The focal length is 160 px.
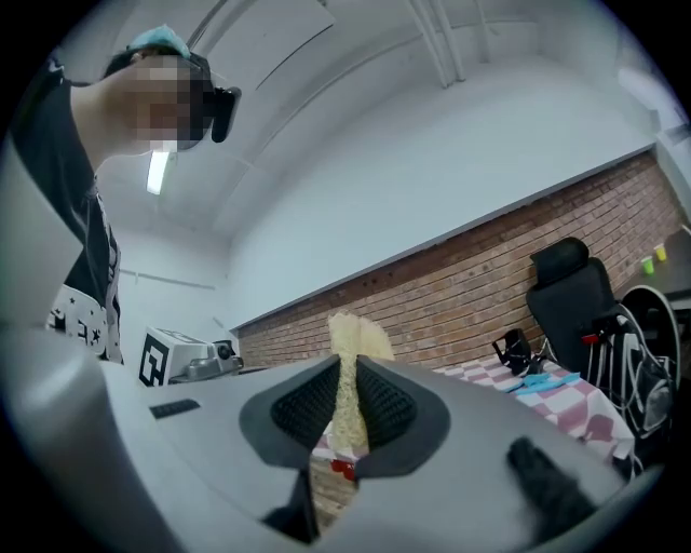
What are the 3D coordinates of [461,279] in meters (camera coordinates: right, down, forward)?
(0.638, 0.012, 0.809)

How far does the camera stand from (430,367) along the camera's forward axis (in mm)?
808

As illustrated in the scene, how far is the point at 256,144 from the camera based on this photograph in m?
1.490

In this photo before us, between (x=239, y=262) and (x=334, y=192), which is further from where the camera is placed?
(x=239, y=262)

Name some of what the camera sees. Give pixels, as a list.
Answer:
- black office chair [572,291]

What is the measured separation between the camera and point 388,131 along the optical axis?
112.6 centimetres

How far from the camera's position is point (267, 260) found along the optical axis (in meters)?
1.746

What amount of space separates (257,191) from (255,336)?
2.078 m

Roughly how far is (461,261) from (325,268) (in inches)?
35.77

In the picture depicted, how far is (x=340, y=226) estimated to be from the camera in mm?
1201

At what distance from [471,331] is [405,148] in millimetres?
1318

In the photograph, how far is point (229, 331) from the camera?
218.9 cm

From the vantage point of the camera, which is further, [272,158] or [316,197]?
[272,158]

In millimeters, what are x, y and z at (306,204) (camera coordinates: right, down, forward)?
(-428, -726, 1517)

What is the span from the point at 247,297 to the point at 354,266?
1618mm

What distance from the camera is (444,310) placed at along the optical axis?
2.738ft

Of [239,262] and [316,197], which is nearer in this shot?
[316,197]

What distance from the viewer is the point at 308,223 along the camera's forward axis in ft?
4.705
